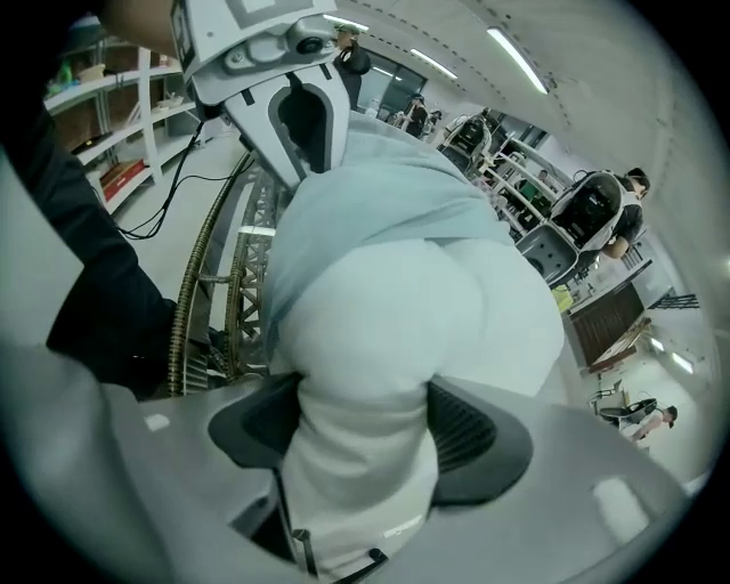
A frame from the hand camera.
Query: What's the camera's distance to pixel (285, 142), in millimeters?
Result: approximately 96 millimeters
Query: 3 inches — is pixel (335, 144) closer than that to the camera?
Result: nope
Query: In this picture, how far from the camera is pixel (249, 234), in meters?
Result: approximately 0.217 meters
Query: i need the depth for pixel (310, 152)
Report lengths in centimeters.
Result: approximately 12.2 centimeters
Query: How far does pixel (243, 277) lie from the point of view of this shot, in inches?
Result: approximately 7.1 inches
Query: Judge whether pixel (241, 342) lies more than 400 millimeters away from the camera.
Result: nope
